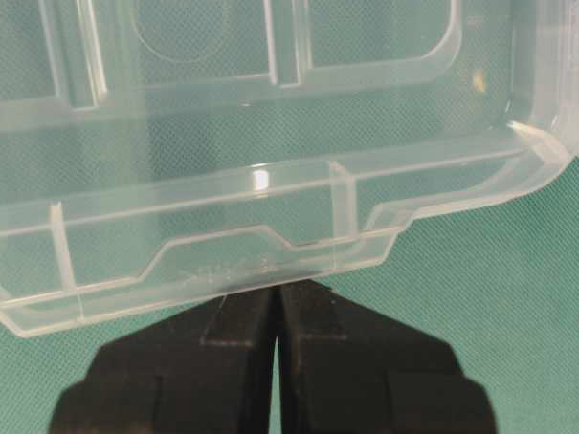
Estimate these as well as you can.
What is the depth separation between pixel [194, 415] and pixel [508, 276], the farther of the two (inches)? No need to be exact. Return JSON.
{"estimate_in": 6}

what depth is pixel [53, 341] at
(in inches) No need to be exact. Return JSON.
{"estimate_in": 8}

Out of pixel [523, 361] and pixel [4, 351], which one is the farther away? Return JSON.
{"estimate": "pixel [523, 361]"}

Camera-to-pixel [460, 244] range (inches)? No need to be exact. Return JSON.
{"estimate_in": 9}

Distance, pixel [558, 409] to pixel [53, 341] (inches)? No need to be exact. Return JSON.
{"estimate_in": 8}

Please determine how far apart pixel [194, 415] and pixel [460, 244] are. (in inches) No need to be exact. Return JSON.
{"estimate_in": 6}

